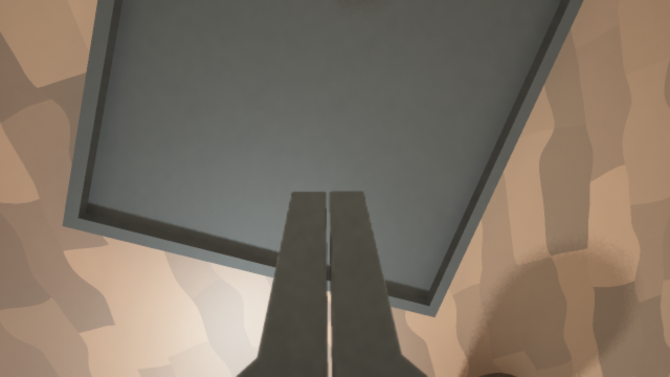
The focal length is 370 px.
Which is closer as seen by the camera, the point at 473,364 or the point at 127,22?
the point at 127,22

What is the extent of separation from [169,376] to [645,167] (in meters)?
0.304

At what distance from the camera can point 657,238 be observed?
0.226m

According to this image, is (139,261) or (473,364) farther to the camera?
(473,364)

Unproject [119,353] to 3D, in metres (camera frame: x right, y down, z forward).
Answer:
(-0.124, 0.095, 0.213)

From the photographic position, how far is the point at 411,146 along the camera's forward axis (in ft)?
0.625

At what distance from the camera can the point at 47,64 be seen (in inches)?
6.54

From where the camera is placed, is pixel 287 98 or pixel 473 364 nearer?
pixel 287 98

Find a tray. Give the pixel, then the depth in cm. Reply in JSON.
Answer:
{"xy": [307, 117], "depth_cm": 18.1}

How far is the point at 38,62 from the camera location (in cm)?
16.5

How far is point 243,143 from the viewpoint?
0.182 m

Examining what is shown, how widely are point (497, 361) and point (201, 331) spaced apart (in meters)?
0.189

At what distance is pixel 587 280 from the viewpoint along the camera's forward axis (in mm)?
230

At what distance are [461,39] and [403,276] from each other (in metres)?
0.130

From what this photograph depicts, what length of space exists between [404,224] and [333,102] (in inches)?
3.03

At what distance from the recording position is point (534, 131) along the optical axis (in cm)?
19.8

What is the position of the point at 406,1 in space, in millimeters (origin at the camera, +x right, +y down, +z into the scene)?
(33, -86, 170)

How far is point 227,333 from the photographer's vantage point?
0.708 ft
